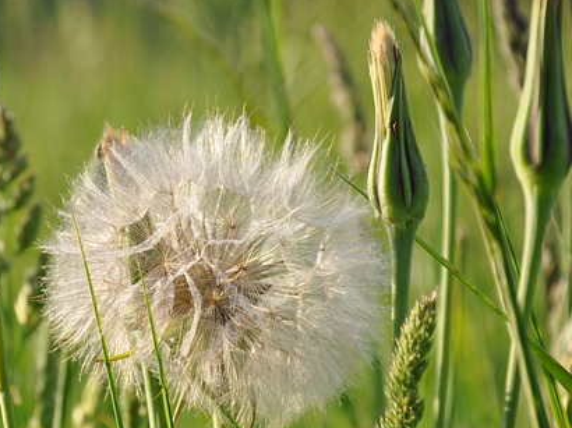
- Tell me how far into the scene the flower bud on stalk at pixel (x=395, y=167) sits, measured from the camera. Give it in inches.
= 16.3
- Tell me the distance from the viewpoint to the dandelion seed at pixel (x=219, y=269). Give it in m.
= 0.463
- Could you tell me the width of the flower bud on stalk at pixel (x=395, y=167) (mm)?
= 14
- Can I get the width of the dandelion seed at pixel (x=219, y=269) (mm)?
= 90
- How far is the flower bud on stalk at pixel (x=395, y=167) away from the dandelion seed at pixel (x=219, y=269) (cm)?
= 6.8
